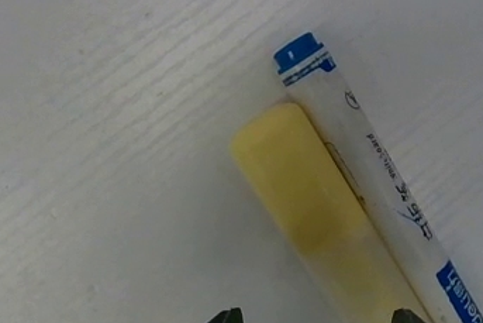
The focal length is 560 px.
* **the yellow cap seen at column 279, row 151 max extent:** 1.7 inches
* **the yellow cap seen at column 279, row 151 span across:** 0.9 inches
